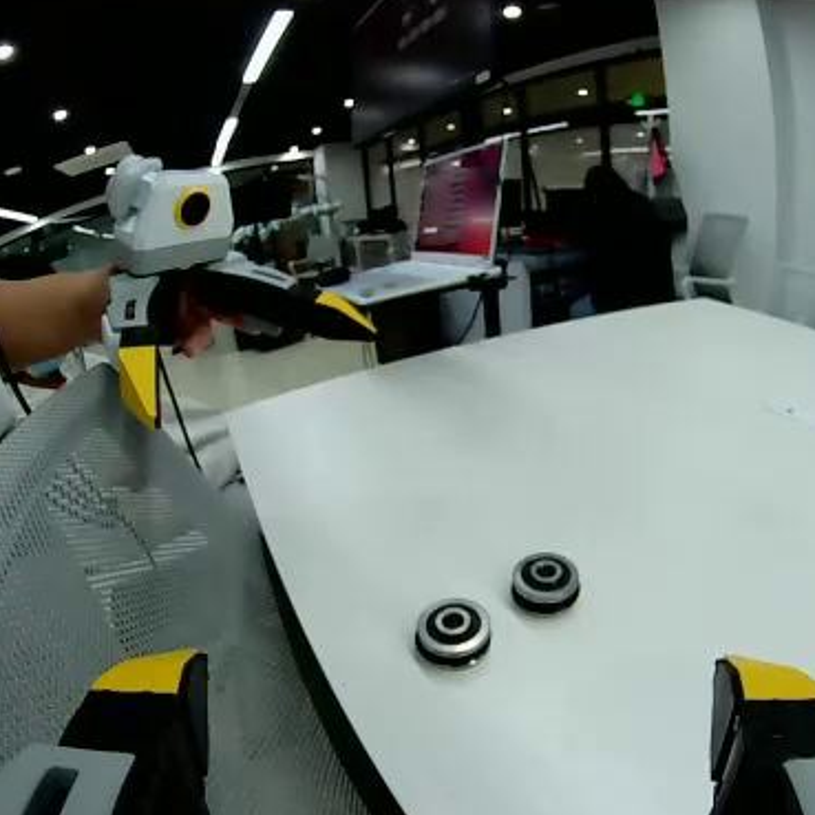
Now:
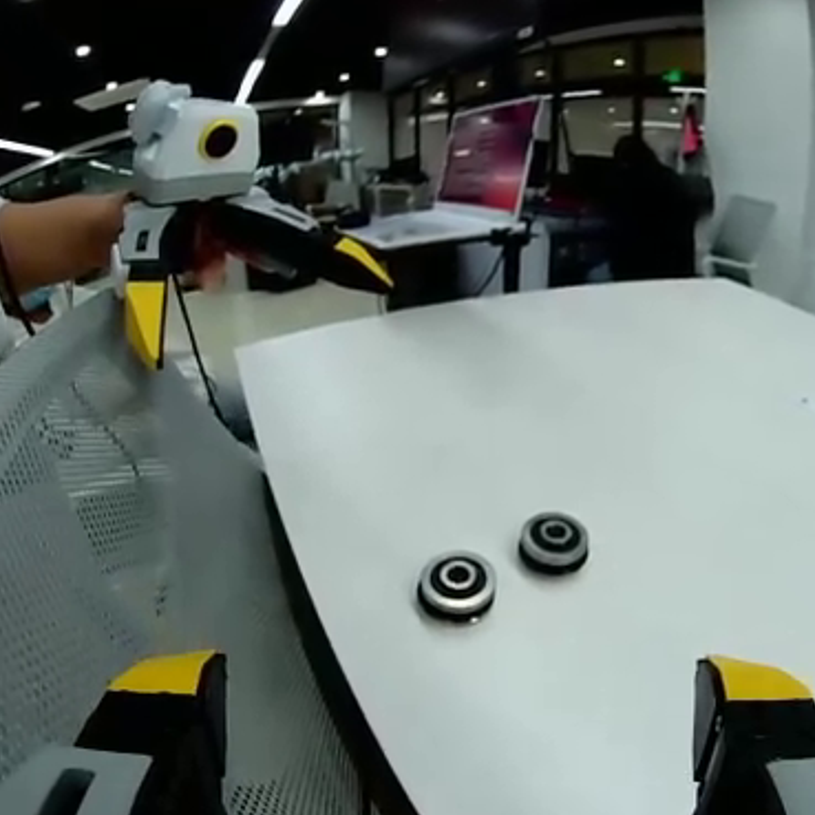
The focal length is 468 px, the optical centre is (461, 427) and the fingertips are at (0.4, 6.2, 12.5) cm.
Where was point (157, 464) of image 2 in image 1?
[157, 530]
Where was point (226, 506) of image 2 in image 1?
[226, 568]
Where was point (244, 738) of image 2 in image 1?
[266, 791]
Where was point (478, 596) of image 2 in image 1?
[474, 640]
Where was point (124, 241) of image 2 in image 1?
[113, 312]
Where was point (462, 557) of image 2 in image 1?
[456, 604]
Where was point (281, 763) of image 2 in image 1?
[301, 811]
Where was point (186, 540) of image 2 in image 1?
[190, 602]
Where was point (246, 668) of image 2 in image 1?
[256, 720]
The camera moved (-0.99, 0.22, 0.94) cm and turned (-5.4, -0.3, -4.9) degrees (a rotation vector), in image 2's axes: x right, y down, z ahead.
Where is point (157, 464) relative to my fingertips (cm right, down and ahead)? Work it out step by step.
In image 1: (157, 530)
Lens distortion: too large to triangulate
Depth by eye: about 22.8 cm
Right of the camera: about -17.5 cm
Down from the camera: about 2.1 cm
Offset = (right, down, depth) - fingertips = (-17.5, 2.1, 22.8) - (0.4, 6.2, 12.5) = (-17.9, -4.1, 10.3) cm
Between the fingers? no
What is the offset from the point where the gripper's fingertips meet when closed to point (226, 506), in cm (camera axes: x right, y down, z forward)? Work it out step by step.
In image 1: (226, 568)
Lens distortion: too large to triangulate
Depth by eye: about 28.2 cm
Right of the camera: about -15.7 cm
Down from the camera: about 5.3 cm
Offset = (right, down, depth) - fingertips = (-15.7, 5.3, 28.2) - (0.4, 6.2, 12.5) = (-16.1, -0.9, 15.7) cm
Between the fingers? no
